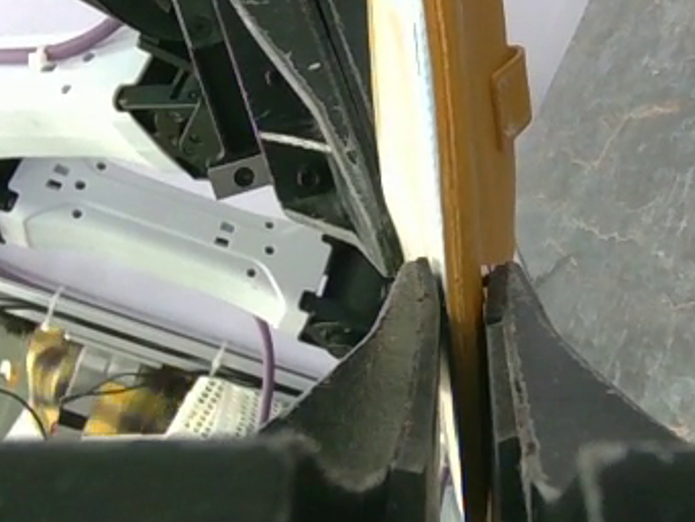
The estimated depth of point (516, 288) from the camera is 0.125 m.
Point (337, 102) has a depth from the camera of 0.207 m.
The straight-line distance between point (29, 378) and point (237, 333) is 0.204 m.
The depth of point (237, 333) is 0.959 m.
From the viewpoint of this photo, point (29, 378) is 0.945 m away.
